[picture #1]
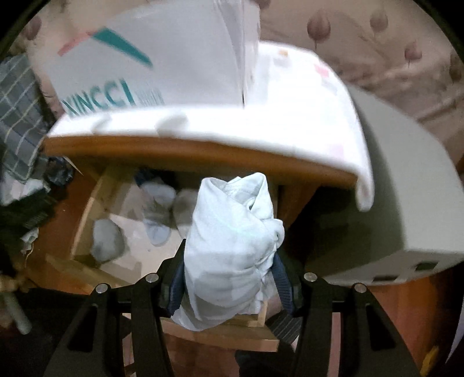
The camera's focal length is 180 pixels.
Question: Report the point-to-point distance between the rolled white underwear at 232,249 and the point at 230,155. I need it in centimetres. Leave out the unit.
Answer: 8.7

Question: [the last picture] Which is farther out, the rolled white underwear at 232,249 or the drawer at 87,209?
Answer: drawer

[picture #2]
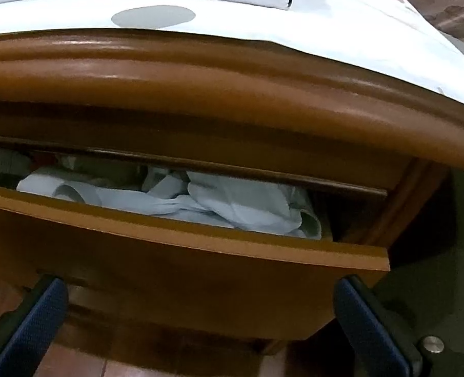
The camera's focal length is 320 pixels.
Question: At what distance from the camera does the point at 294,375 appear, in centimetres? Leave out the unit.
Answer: 44.3

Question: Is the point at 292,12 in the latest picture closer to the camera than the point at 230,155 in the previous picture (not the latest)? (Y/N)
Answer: Y

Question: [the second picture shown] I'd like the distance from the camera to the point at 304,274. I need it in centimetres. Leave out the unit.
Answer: 16.3

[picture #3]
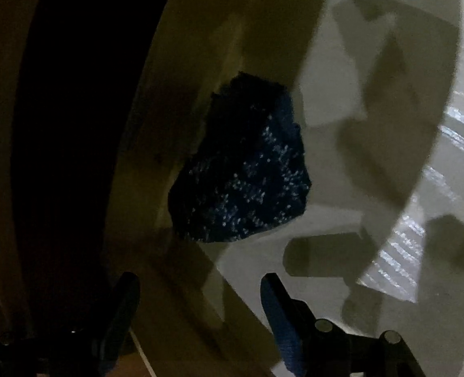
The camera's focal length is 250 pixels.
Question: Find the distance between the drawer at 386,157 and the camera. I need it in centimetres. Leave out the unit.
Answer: 9.7

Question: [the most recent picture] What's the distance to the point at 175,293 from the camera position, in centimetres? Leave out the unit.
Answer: 16.2

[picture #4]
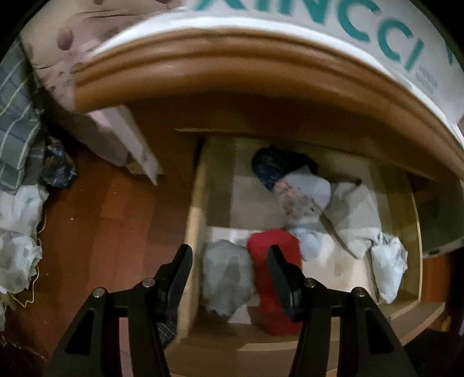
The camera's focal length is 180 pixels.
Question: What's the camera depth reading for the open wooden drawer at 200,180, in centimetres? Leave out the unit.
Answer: 20.0

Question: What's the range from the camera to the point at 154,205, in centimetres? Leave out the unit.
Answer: 54.4

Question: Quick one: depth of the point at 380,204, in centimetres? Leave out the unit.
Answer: 25.8

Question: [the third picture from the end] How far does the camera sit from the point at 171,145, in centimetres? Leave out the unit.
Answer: 16.3

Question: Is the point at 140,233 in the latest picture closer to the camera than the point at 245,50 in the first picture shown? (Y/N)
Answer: N

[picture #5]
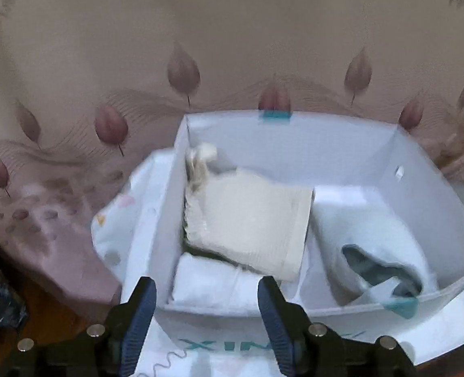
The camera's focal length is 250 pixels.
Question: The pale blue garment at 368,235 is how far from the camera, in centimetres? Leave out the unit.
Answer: 19.9

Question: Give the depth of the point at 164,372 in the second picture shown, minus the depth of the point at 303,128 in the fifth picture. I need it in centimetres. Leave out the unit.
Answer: 12.6

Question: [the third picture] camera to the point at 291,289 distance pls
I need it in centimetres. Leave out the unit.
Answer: 13.0

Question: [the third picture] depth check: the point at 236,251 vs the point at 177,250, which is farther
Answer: point at 177,250

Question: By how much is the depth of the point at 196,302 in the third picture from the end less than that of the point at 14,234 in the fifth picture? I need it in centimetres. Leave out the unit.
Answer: 24.8

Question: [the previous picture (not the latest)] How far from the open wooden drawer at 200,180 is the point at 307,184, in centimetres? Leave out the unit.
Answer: 13.7

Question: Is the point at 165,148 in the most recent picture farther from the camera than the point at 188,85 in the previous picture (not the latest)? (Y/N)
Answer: Y

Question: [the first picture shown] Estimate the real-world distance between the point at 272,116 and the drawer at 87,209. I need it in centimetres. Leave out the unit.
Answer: 37.5

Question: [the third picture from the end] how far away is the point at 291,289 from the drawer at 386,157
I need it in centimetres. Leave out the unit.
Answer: 8.6

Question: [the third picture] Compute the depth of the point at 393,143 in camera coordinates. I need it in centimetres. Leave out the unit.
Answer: 9.4

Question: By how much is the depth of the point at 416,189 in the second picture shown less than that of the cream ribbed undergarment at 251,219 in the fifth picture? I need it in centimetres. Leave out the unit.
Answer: 6.4

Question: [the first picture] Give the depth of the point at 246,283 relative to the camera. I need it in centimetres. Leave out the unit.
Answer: 8.9

